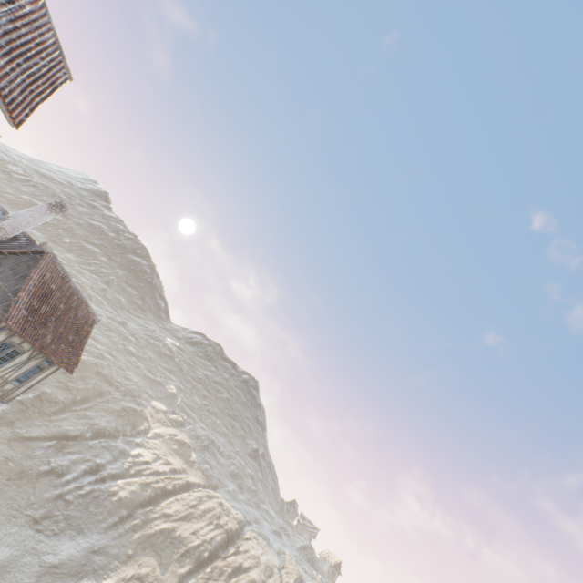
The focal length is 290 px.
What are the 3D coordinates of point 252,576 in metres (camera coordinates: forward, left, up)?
(34.06, 4.52, -33.26)

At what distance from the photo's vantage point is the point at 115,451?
37.8m

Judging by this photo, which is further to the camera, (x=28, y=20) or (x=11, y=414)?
(x=11, y=414)

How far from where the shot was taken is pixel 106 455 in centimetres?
3600

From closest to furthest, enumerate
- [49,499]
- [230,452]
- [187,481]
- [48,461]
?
[49,499], [48,461], [187,481], [230,452]

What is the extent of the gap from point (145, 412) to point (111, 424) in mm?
9993

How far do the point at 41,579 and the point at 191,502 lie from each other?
66.7ft

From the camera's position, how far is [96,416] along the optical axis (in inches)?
1591

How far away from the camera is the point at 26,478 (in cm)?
2708

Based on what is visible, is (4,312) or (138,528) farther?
(138,528)

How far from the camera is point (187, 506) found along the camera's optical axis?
38.9m

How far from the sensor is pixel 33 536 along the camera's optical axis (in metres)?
23.9

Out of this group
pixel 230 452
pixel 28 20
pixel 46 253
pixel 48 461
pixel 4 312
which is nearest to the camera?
pixel 28 20

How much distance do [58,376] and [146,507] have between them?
21335 mm

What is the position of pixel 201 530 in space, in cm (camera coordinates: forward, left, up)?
(3647, 1123, -2992)

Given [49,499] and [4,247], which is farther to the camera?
[49,499]

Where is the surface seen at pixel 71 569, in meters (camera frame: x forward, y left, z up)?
(23.78, 17.95, -22.70)

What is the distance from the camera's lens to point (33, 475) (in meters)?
27.7

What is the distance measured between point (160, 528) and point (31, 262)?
33765 millimetres

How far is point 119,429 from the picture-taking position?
1681 inches

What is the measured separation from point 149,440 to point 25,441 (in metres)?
19.4

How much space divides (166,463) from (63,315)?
38.1m

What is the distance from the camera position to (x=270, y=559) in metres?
40.9
